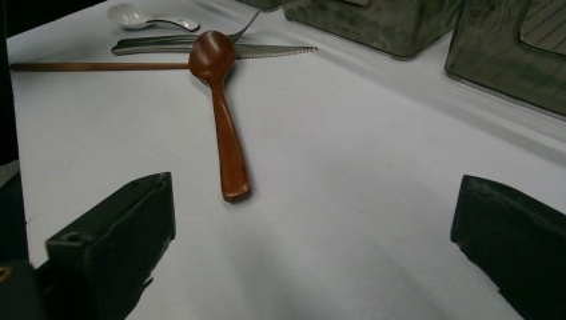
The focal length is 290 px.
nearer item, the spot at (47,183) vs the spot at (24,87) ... The spot at (47,183)
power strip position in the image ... Can't see any power strip
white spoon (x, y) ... (138,16)
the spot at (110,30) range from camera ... 375 mm
